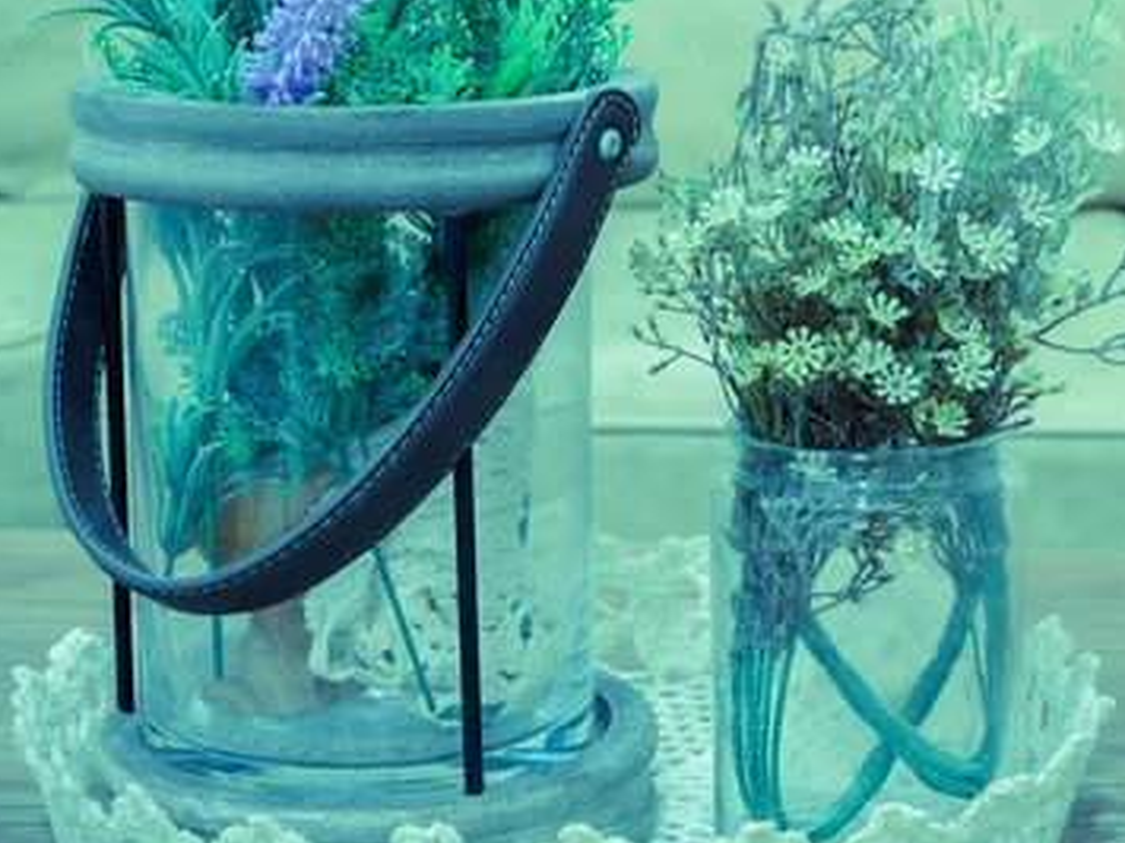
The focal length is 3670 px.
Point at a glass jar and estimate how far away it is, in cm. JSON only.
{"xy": [302, 426], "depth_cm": 101.9}
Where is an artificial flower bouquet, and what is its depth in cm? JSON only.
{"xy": [327, 20], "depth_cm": 96.1}
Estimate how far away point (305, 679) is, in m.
1.04
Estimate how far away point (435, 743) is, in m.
1.04
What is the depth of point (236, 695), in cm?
105.6
